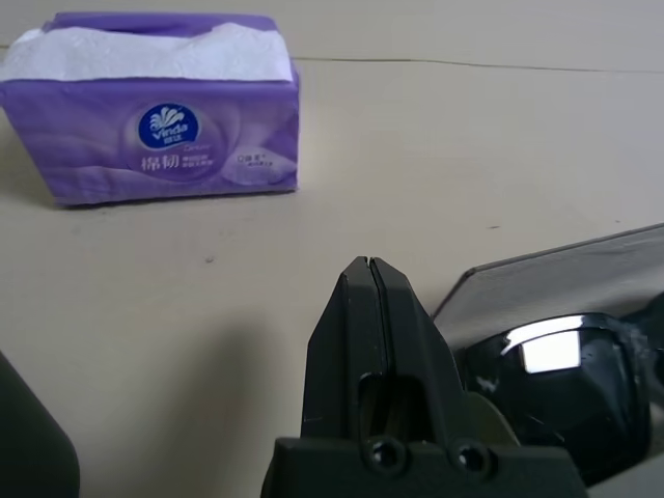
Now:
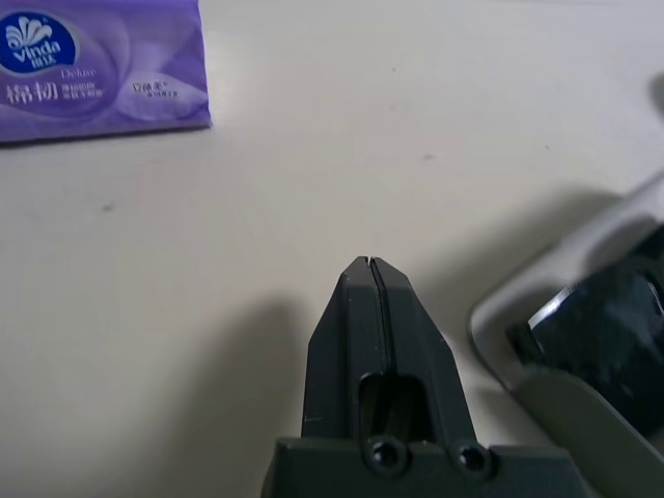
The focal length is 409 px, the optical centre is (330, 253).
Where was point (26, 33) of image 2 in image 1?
[164, 119]
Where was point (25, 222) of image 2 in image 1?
[142, 268]
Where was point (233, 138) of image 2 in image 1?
[316, 202]
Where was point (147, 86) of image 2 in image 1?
[249, 158]
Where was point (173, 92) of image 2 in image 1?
[269, 163]
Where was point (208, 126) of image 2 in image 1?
[293, 190]
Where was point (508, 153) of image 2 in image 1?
[580, 225]
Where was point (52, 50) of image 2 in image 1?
[181, 130]
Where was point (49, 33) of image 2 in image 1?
[181, 118]
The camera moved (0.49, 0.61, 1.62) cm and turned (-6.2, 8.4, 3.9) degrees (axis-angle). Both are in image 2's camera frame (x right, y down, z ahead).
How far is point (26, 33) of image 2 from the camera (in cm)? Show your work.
In image 1: (164, 119)
Lens distortion: small
Corrected for the turn = (164, 119) rotated by (6.2, -8.4, -3.9) degrees = (68, 70)
Parallax in x = 68 - 26 = 42 px
Pixels from centre = 68 - 330 = -262 px
Depth = (focal length * move right - pixels from centre * move ahead) / parallax = (409 * 0.49 - (-262) * 1.62) / 42 = (200.41 - (-424.44)) / 42 = 624.85 / 42 = 14.9 cm
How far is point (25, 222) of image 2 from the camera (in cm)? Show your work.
In image 1: (142, 268)
Lens distortion: small
Corrected for the turn = (142, 268) rotated by (6.2, -8.4, -3.9) degrees = (64, 239)
Parallax in x = 64 - 25 = 39 px
Pixels from centre = 64 - 330 = -266 px
Depth = (focal length * move right - pixels from centre * move ahead) / parallax = (409 * 0.49 - (-266) * 1.62) / 39 = (200.41 - (-430.92)) / 39 = 631.33 / 39 = 16.2 cm
